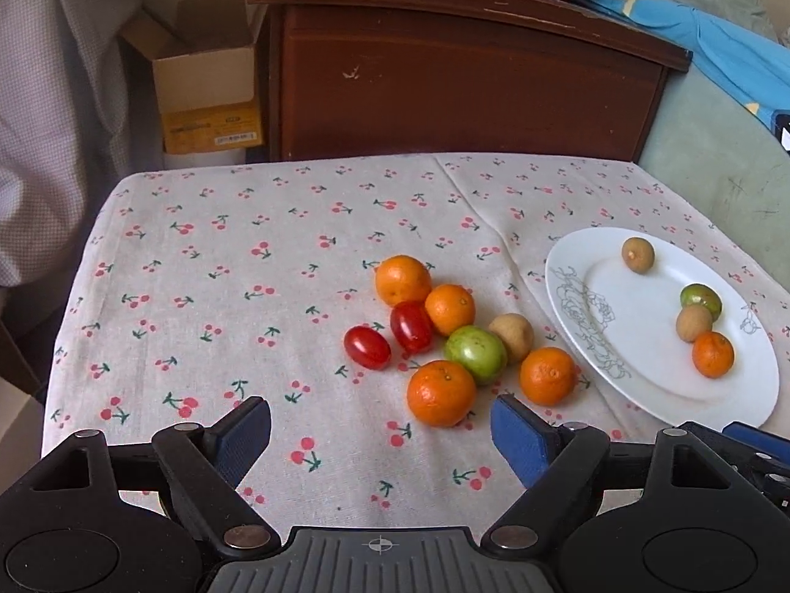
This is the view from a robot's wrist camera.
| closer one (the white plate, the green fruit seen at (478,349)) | green fruit |
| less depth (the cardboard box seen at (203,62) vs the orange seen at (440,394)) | orange |
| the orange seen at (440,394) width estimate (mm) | 32 |
